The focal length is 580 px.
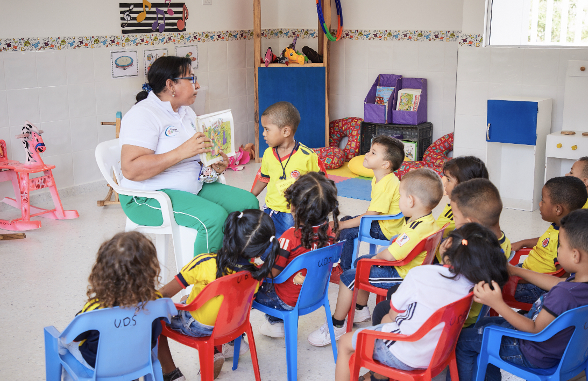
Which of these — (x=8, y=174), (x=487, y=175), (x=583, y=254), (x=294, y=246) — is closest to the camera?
(x=583, y=254)

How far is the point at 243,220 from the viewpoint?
6.77ft

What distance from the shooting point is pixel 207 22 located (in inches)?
243

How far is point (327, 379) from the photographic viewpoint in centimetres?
242

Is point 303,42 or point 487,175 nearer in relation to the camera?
point 487,175

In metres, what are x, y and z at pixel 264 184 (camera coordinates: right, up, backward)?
(-0.16, 0.03, -3.12)

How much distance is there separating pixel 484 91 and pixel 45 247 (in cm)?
389

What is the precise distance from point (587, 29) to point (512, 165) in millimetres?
1313

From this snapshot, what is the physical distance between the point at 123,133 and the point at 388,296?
145 cm

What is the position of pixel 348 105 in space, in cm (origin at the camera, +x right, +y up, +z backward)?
(65, 100, -689)

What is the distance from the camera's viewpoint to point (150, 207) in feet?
9.22

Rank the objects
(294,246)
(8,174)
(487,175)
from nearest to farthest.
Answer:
1. (294,246)
2. (487,175)
3. (8,174)

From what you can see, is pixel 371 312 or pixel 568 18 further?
pixel 568 18

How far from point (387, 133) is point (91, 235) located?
337 centimetres

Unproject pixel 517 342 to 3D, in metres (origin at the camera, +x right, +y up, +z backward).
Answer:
(0.74, -0.51, -1.94)

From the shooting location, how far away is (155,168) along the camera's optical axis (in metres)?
2.74

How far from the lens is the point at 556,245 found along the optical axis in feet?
7.56

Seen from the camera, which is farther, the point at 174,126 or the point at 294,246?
the point at 174,126

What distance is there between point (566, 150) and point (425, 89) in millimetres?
1966

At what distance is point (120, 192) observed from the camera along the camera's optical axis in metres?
2.82

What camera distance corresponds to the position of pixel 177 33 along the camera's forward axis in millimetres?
5869

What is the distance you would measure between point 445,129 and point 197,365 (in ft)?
14.8

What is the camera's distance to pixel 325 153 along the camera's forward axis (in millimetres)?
6276
